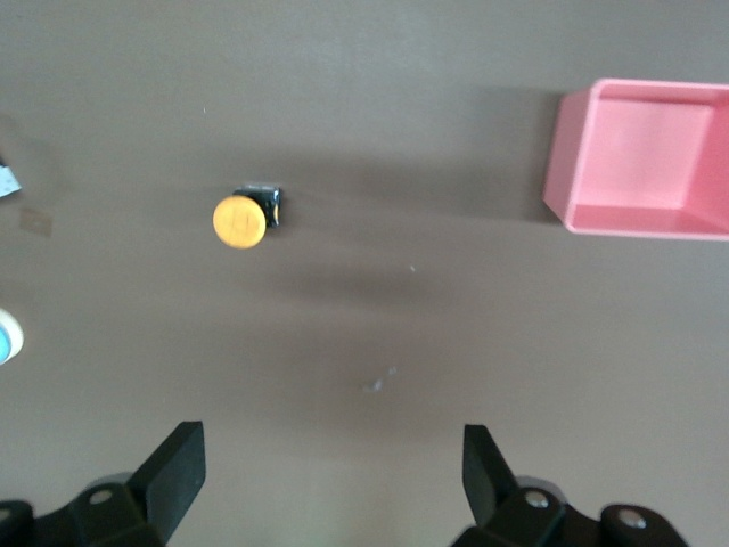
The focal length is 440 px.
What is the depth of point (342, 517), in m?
0.535
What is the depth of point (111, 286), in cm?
42.7
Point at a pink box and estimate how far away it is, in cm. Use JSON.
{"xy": [639, 160], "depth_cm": 38.3}
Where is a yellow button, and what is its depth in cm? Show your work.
Location: (239, 219)
Edges: (213, 222), (264, 222)
Apparent span = 264 - 213 = 51 px
Real span ~ 3.8 cm
Depth = focal length * real span / apparent span = 440 * 3.8 / 51 = 32.8 cm
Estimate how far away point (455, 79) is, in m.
0.362
